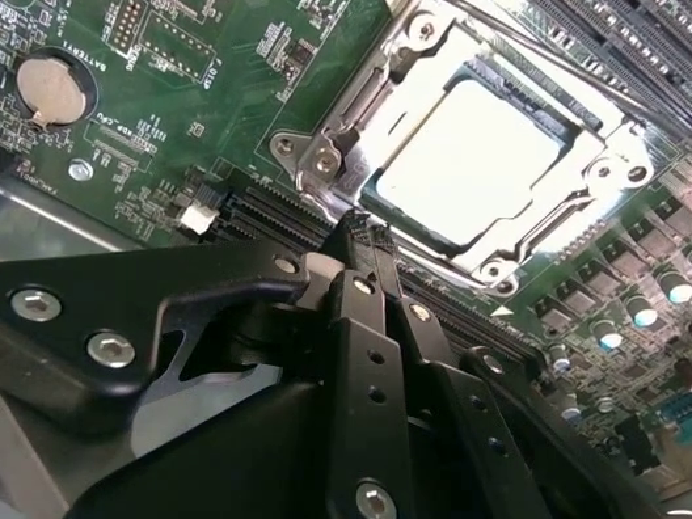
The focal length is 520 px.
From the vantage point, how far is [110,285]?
0.080 metres

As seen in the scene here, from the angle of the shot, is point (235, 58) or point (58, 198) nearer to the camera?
point (235, 58)

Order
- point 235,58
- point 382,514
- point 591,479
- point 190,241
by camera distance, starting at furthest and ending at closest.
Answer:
point 190,241 > point 235,58 > point 591,479 > point 382,514

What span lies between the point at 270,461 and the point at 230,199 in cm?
10.9

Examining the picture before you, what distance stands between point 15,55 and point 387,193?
0.117 metres

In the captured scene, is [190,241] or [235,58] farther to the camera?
[190,241]

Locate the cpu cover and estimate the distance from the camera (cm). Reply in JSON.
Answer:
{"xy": [482, 138], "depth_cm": 15.2}

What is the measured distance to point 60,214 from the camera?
17.6 centimetres

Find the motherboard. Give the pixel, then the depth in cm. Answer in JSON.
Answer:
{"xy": [169, 97], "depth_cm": 15.5}

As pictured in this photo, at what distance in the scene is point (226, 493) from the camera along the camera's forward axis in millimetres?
61

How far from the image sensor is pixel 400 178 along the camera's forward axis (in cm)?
16.0

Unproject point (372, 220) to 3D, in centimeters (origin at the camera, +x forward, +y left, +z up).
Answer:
(16.7, -0.8, 1.2)

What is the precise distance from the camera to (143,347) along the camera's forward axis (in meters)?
0.072

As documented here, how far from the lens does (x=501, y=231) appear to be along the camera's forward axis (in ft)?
0.563

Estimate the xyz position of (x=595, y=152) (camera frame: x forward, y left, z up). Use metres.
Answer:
(0.155, -0.073, 0.031)

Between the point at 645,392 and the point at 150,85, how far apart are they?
0.739 feet

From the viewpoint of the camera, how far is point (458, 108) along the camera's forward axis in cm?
14.7

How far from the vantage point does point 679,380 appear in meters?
0.219

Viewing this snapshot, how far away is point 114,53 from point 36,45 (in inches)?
0.91
